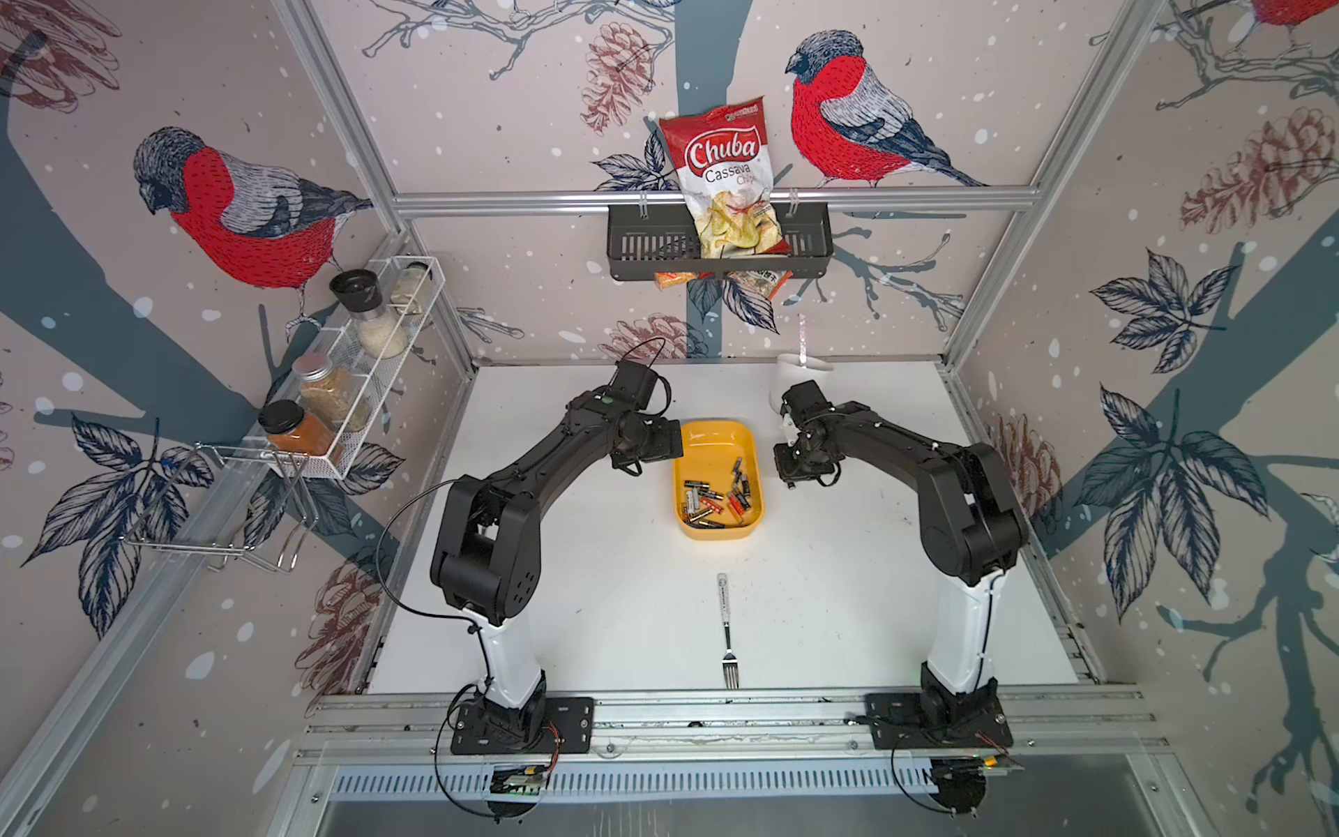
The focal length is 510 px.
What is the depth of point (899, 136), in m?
0.901
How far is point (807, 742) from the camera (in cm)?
73.6
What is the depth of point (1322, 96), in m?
0.539
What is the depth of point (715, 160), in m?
0.832
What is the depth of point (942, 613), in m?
0.617
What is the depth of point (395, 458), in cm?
99.5
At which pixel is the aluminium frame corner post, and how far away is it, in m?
(390, 188), 0.921 m
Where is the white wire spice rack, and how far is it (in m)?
(332, 391), 0.656 m
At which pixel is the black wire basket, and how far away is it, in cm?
(641, 245), 108.4 cm
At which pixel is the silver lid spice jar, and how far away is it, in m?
(327, 390), 0.651 m
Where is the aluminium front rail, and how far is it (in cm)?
(1050, 725), 75.6 cm
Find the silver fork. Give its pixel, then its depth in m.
(730, 666), 0.801 m
